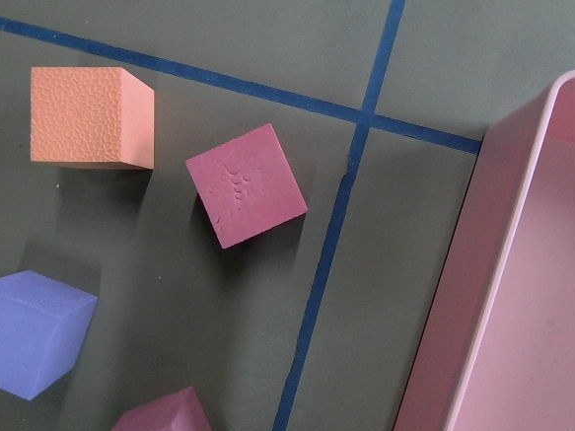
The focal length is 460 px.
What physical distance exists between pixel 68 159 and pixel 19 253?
117 mm

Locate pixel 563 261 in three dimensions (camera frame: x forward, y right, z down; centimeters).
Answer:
(33.8, 20.3, 3.4)

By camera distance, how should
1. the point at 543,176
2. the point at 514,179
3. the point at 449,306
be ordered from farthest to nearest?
1. the point at 543,176
2. the point at 449,306
3. the point at 514,179

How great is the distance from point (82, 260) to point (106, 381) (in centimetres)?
9.6

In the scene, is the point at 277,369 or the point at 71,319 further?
the point at 277,369

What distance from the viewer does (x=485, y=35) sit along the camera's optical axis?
33.5 centimetres

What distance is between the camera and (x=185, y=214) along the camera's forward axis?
34.7 centimetres

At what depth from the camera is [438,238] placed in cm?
34.2

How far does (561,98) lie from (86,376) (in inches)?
15.00

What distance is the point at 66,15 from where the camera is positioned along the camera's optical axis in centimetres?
34.3

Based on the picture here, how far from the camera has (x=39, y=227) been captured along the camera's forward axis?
351 millimetres

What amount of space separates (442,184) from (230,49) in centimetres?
18.8

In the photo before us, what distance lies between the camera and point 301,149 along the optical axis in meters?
0.342

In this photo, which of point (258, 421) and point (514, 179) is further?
point (258, 421)

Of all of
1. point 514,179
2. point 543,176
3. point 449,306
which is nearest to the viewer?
point 514,179

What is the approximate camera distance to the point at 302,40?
1.113 feet

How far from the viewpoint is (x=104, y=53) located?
1.128 feet

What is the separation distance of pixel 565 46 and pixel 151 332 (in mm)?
377

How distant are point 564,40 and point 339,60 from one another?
16.5 centimetres

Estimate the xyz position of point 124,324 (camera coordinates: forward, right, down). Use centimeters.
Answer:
(35.2, -12.6, 8.5)

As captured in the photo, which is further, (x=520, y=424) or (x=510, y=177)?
(x=520, y=424)

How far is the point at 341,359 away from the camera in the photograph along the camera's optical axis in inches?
13.71

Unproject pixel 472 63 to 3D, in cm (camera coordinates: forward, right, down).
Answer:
(33.6, 13.7, -11.2)
